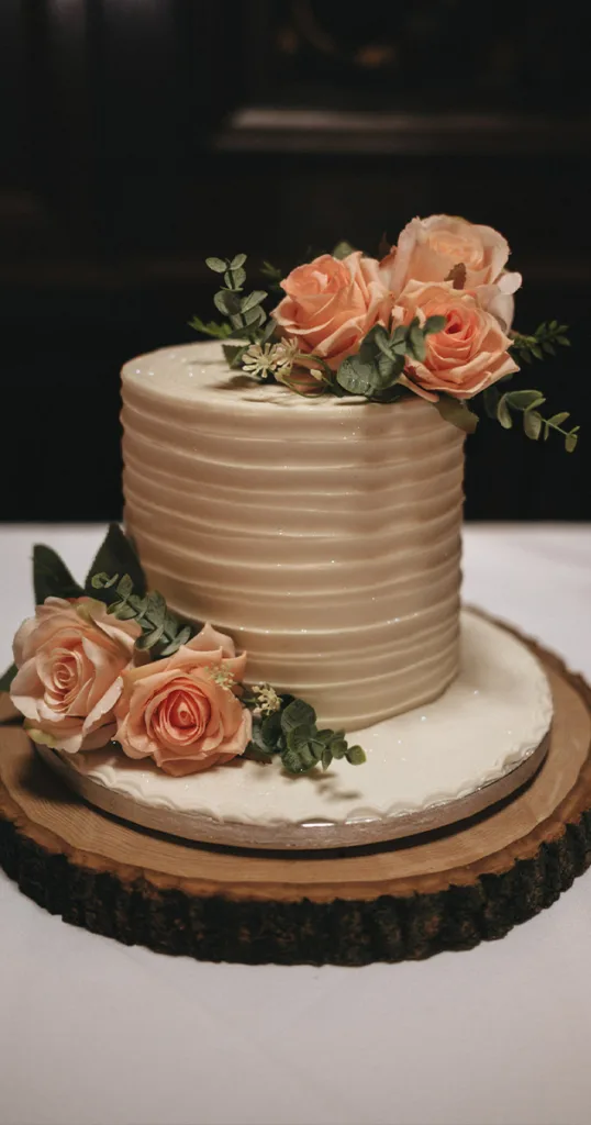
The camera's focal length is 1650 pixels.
The wedding cake near x=301, y=528: how wide? -> 143 mm
Can you estimate how long the peach rose near x=71, y=671 is? -> 70 mm or so.
How wide must the gripper open to fit around the peach rose near x=71, y=671? -> Best guess: 48 mm.
How long does the wedding cake near x=301, y=528 measure from end to end? -> close to 210 mm
How far from the camera would you say the green foliage near x=298, y=737 is? -> Roughly 751 mm.
I need the length of the flower arrangement on cake top near x=397, y=326. -> Roughly 173 mm at its longest.
